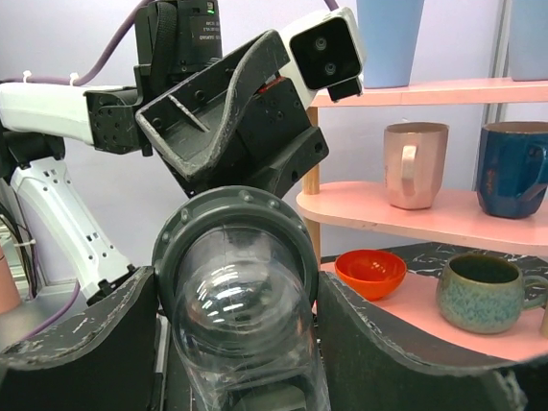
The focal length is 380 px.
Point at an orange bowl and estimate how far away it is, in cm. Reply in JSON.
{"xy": [373, 272], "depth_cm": 63.6}
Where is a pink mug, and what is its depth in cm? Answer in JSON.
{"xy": [415, 146], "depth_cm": 45.8}
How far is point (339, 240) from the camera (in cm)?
85.5
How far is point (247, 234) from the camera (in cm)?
13.4
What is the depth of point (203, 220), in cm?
13.3
